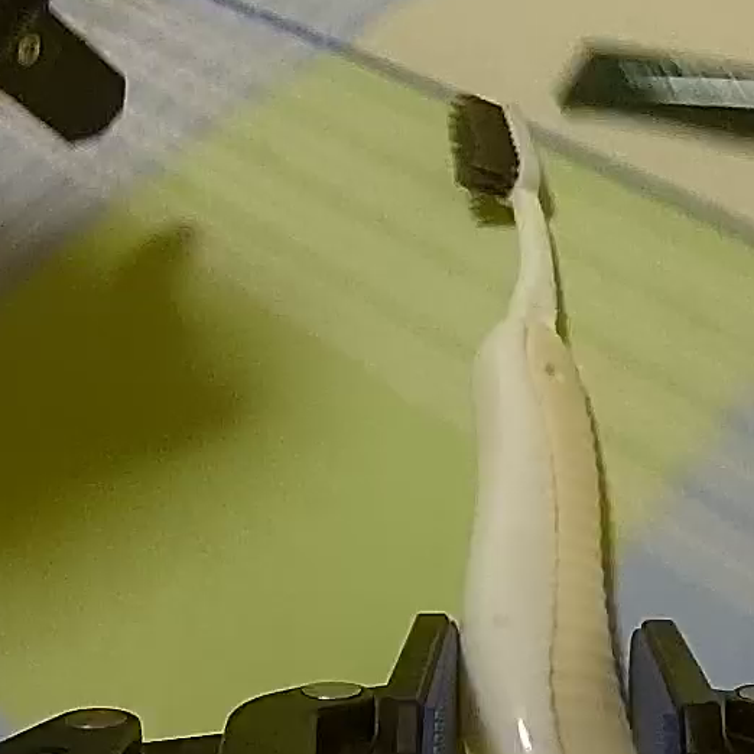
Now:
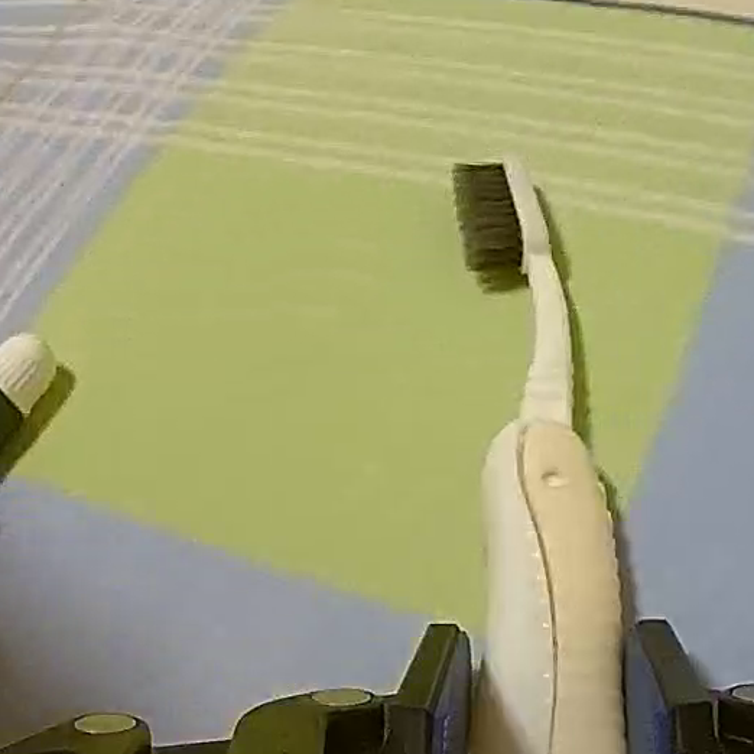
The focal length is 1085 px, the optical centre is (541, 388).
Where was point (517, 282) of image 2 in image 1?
moved
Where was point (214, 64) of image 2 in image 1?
[209, 121]
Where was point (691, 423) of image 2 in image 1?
out of view
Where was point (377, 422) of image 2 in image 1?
[187, 614]
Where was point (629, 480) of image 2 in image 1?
out of view
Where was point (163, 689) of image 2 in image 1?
out of view
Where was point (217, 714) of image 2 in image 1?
out of view
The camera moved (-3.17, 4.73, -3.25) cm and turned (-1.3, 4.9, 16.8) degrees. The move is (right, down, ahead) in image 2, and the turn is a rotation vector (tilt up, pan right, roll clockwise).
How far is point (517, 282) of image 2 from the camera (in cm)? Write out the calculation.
In image 1: it moved, so can't triangulate
Depth ≈ 22.4 cm
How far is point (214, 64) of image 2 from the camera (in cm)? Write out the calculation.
In image 1: (209, 121)
Lens distortion: too large to triangulate
Depth ≈ 28.3 cm
